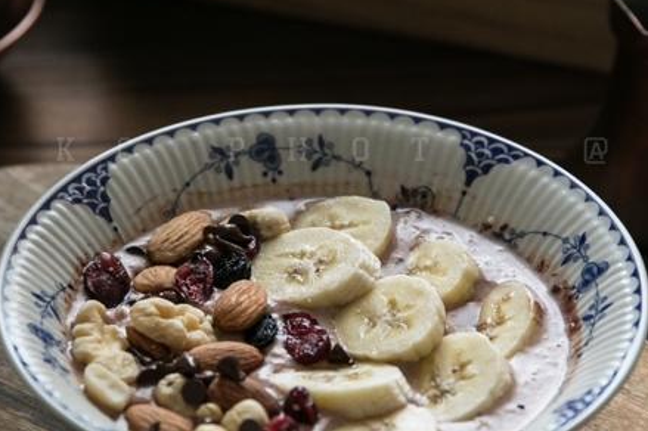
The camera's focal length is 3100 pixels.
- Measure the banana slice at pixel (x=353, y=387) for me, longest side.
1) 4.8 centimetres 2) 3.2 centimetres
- 2) 3.2 centimetres
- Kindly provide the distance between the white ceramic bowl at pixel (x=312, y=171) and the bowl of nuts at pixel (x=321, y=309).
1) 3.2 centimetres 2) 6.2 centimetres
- 2) 6.2 centimetres
